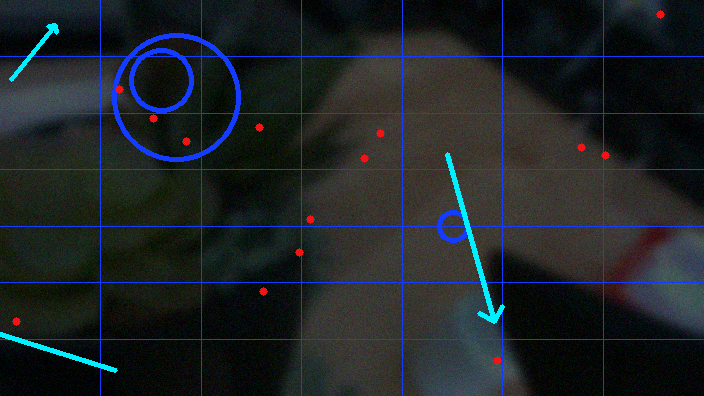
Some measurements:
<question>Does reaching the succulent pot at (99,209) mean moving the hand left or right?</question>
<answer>left</answer>
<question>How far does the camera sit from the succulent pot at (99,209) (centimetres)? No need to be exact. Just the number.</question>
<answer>10</answer>
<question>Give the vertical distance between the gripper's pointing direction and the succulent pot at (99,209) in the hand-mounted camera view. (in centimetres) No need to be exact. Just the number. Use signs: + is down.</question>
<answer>-2</answer>
